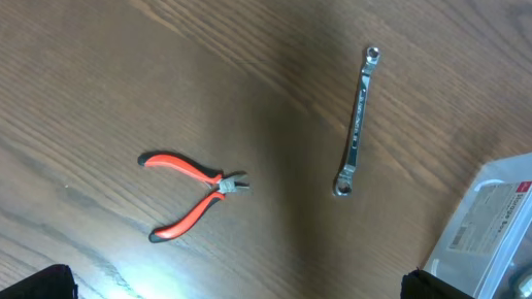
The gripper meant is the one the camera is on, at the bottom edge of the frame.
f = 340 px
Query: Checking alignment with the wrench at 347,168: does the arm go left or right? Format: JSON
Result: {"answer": "right"}
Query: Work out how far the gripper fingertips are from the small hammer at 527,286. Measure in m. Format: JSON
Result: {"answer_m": 0.408}
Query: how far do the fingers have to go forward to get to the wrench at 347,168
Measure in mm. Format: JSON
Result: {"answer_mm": 240}
